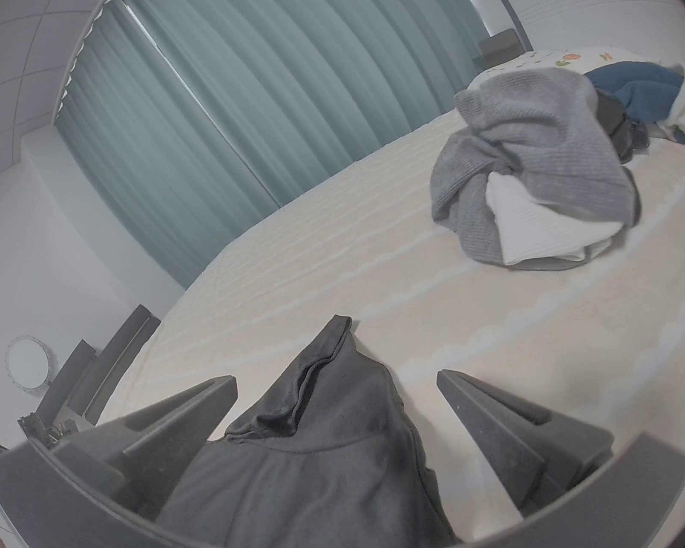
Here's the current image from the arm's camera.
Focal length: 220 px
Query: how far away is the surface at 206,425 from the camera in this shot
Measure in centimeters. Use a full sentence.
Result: The distance between the lens and the surface at 206,425 is 6.4 centimetres.
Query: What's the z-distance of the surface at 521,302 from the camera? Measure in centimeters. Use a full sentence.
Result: Along the camera's viewing axis, the surface at 521,302 is 13.8 centimetres out.
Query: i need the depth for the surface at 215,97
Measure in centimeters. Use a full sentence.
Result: The camera sees the surface at 215,97 at a depth of 100.8 centimetres.
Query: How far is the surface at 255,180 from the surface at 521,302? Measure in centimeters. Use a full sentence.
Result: From the surface at 255,180 to the surface at 521,302 it is 156.2 centimetres.
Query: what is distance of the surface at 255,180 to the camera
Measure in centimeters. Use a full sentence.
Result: The image puts the surface at 255,180 at a depth of 135.9 centimetres.
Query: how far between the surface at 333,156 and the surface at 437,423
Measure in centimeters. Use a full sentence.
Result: distance from the surface at 333,156 to the surface at 437,423 is roughly 139.6 centimetres
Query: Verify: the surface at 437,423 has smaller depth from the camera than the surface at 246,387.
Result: yep
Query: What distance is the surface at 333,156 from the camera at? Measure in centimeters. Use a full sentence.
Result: The image puts the surface at 333,156 at a depth of 124.8 centimetres.
